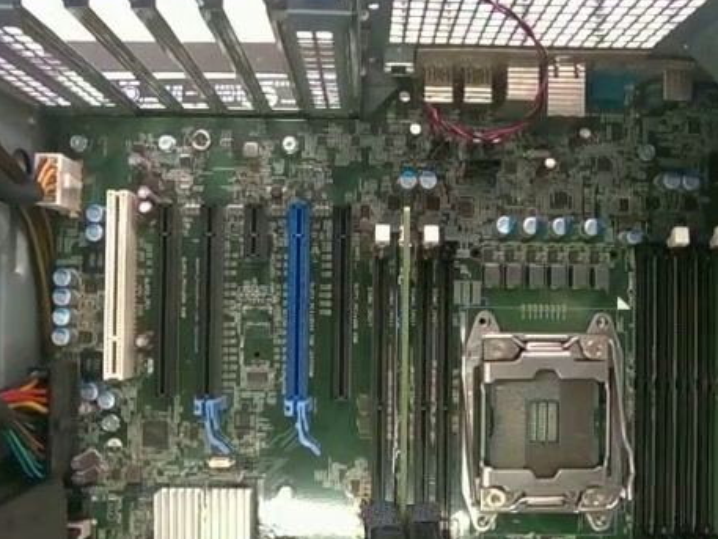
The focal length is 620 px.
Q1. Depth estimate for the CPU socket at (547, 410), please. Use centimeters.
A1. Approx. 28.9 cm

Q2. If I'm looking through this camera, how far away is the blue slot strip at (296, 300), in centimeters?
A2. Approx. 28.8 cm

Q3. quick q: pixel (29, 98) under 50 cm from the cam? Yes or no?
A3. Yes

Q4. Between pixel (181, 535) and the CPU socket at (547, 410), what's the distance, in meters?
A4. Approx. 0.180 m

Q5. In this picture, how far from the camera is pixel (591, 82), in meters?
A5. Approx. 0.289 m

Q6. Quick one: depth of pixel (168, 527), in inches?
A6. Approx. 11.0 in

